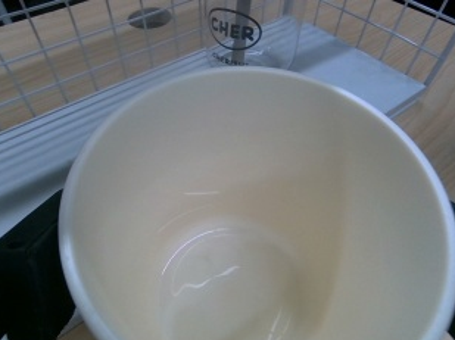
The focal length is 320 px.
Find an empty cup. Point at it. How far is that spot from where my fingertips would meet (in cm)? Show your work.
Where the fingertips would meet: pixel (235, 198), depth ≈ 11.4 cm
Empty cup: pixel (256, 214), depth ≈ 12.9 cm
Forward = object depth - fingertip depth = 12.9 - 11.4 = 1.5 cm
Right of the fingertips ≈ 1.0 cm
Down from the fingertips ≈ 0.8 cm
Straight-line distance = sqrt(forward^2 + right^2 + down^2) = sqrt(1.5^2 + 1.0^2 + 0.8^2) = 2.0 cm
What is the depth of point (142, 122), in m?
0.091
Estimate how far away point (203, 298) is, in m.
0.115
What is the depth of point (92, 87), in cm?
28.0
